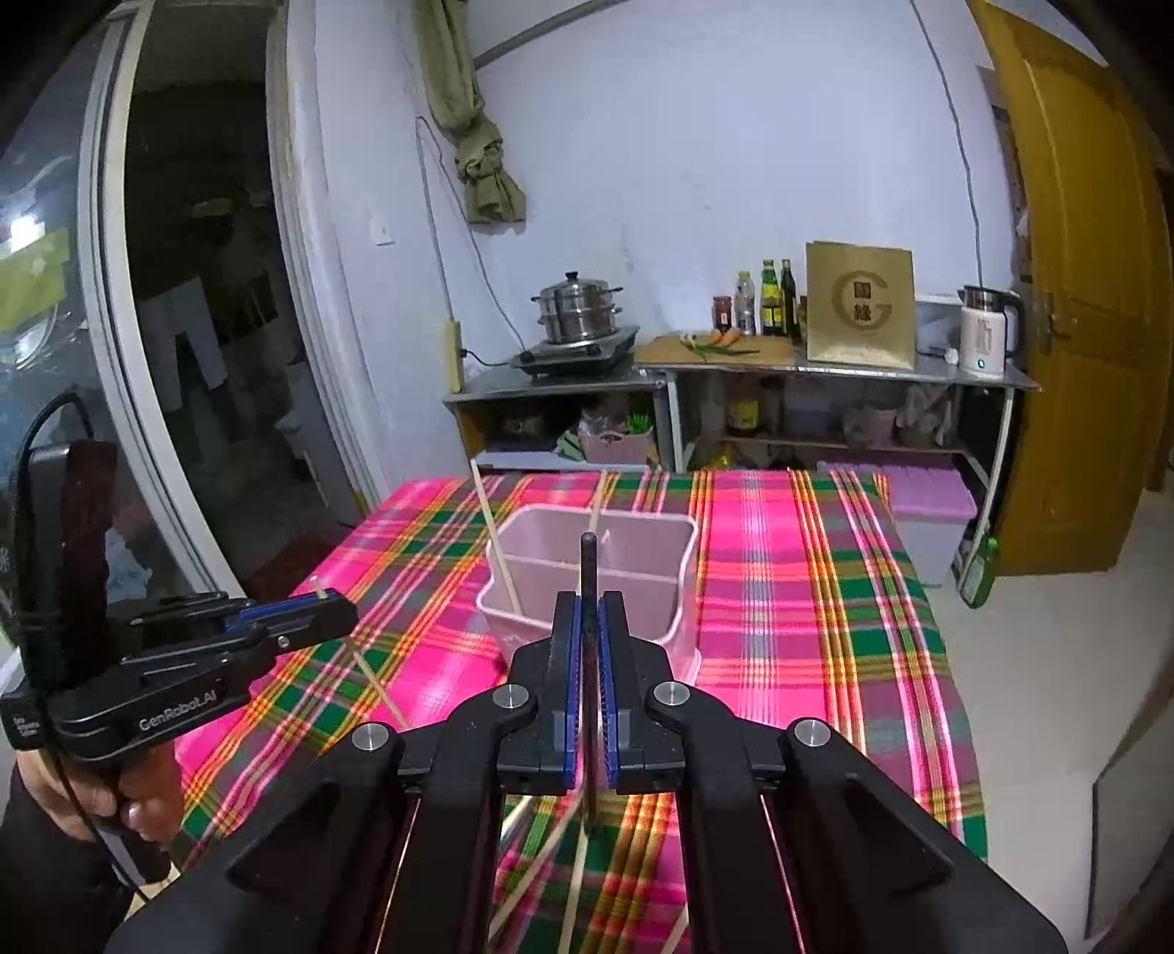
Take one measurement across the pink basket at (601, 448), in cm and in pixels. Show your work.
Real size ≈ 22.5 cm
Edges: (580, 444), (653, 449)
Apparent size = sqrt((653 - 580)^2 + (449 - 444)^2) = 73 px
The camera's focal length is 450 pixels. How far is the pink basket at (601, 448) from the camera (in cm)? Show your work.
Depth = focal length * real size / apparent size = 450 * 22.5 / 73 = 138.7 cm
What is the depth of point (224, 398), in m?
2.271
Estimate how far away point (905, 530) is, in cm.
109.0
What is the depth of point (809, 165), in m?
1.054
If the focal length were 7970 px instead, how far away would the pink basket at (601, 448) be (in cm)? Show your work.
Depth = focal length * real size / apparent size = 7970 * 22.5 / 73 = 2456.5 cm
